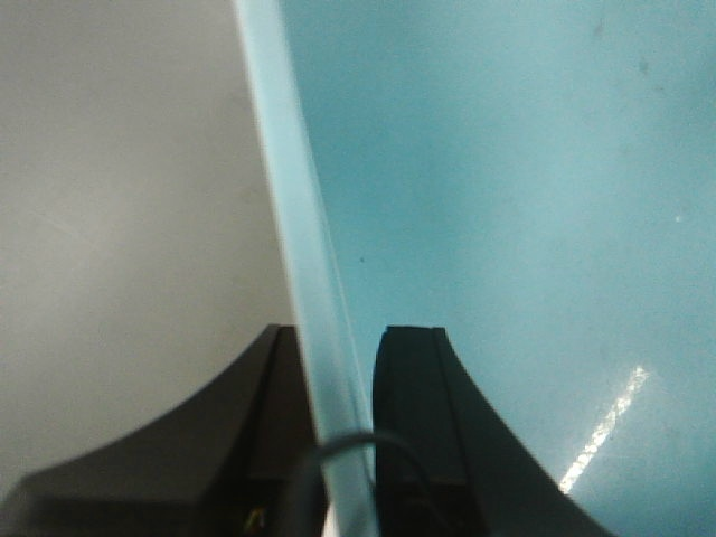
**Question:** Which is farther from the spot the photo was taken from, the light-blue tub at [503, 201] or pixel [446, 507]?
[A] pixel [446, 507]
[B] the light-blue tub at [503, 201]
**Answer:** B

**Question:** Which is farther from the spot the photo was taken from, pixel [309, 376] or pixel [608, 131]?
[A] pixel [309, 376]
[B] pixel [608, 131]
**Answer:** B

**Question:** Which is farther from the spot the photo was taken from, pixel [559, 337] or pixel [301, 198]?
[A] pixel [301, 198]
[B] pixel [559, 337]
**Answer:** B

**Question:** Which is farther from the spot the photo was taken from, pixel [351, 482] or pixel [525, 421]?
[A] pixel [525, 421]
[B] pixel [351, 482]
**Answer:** A

